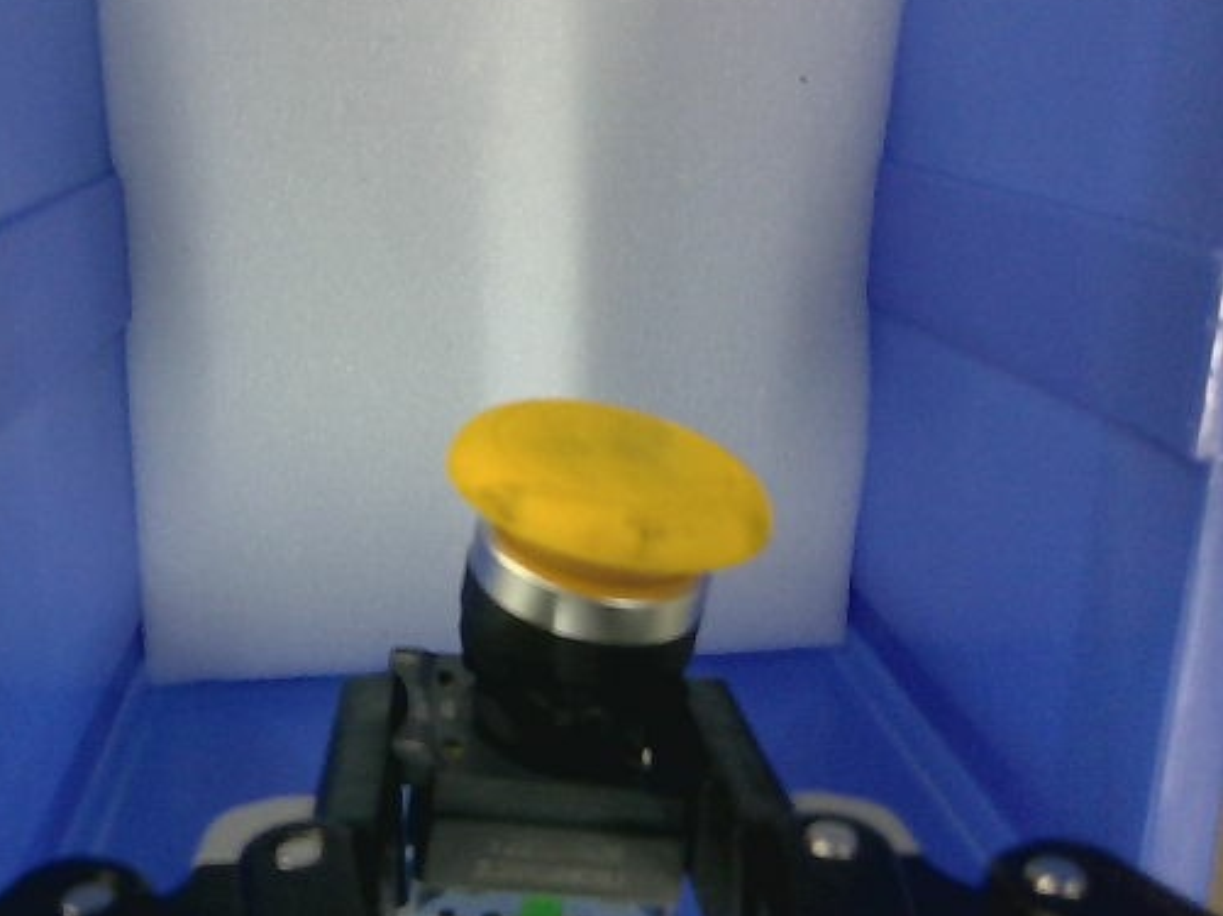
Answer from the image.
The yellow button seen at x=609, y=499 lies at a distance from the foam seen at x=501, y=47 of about 0.14 meters.
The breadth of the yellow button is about 0.04 meters.
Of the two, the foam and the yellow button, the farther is the foam.
